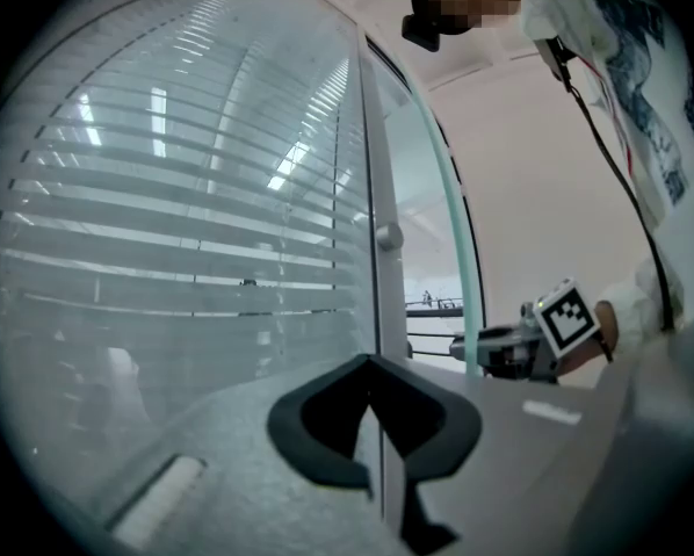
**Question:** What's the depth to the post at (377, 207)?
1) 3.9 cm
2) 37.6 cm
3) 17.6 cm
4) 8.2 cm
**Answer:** 3

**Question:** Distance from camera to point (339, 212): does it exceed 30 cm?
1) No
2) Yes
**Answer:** 1

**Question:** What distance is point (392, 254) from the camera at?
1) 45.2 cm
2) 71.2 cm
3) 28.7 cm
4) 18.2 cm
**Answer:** 4

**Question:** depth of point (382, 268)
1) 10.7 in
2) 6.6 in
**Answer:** 2

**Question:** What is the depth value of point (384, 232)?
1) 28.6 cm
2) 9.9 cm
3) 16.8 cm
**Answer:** 3

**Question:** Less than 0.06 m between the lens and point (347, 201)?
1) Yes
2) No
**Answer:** 2

